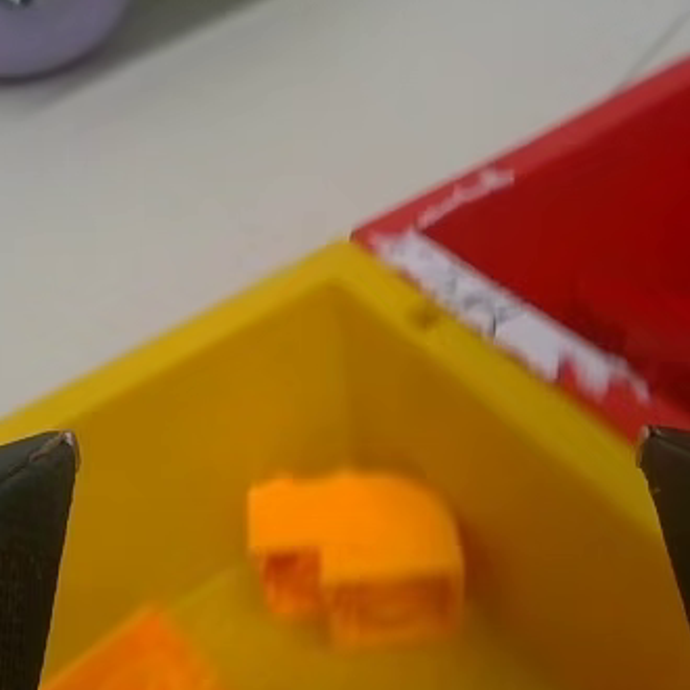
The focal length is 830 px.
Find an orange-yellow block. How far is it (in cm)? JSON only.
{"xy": [356, 553], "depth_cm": 17.9}
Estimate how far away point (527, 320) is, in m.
0.161
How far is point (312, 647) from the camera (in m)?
0.193
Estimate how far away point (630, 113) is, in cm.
20.6
